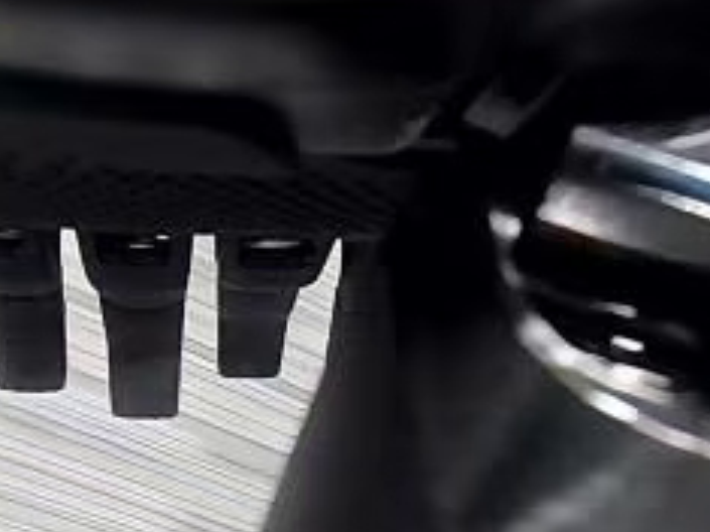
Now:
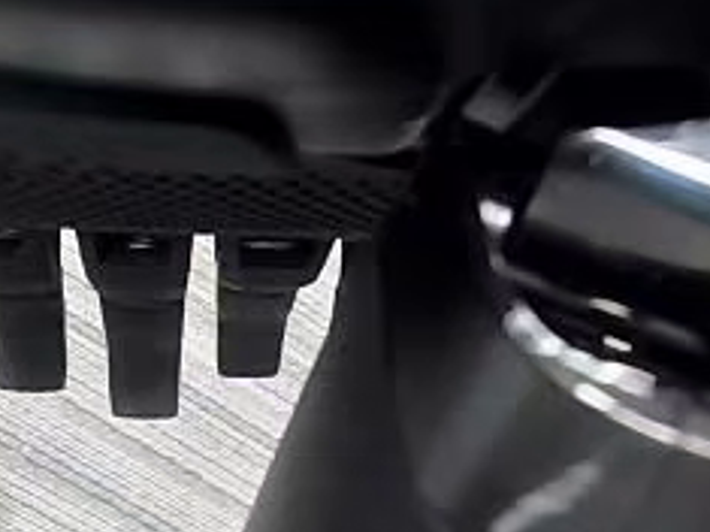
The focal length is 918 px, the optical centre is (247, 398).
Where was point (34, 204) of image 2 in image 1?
on the gripper
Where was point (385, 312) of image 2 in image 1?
on the gripper
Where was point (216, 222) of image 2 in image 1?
on the gripper
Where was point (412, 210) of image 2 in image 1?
on the gripper
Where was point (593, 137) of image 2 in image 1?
on the gripper
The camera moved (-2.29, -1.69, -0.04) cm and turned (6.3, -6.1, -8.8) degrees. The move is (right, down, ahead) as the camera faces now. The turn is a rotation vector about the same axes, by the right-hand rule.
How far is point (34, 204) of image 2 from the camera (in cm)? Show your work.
In image 1: it moves with the camera, so can't triangulate
Depth ≈ 8.1 cm
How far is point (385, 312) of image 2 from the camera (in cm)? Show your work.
In image 1: it moves with the camera, so can't triangulate
Depth ≈ 6.8 cm
